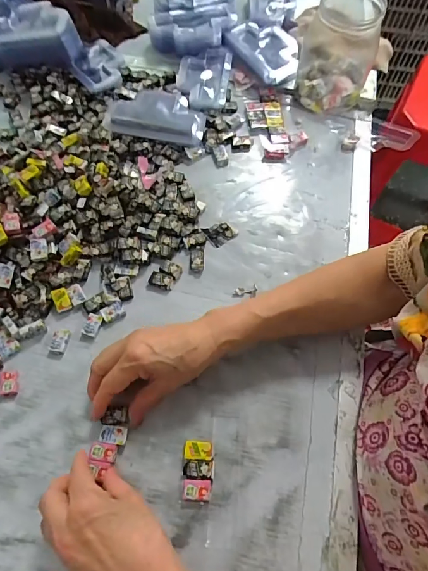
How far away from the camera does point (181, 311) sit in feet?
1.461

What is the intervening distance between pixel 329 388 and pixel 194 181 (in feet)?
1.026

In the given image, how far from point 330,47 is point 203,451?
0.625 metres

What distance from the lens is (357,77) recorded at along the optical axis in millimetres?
563

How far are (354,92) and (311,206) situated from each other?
0.657 ft

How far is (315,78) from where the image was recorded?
0.569 meters

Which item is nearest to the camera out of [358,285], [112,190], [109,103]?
[358,285]

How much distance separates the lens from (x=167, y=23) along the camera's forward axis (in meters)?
0.603

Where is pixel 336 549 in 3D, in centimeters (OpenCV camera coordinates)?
(11.1, 24.0, 33.3)

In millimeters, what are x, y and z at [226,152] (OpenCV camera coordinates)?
(17, -187, 531)

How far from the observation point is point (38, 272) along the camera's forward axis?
439mm

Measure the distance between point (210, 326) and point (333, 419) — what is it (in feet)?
0.538

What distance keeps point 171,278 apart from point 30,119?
345mm

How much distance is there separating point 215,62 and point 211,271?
38.4cm

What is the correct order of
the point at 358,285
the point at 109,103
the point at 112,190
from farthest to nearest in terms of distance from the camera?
1. the point at 109,103
2. the point at 112,190
3. the point at 358,285

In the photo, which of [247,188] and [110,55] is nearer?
[247,188]

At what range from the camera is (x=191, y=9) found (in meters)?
0.624

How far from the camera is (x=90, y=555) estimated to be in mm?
263

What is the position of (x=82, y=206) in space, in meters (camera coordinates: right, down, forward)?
(-0.169, -0.101, 0.483)

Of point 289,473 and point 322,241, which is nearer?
point 289,473

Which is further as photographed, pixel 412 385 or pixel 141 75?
pixel 141 75

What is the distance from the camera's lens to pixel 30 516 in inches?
13.50

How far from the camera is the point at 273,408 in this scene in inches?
15.34
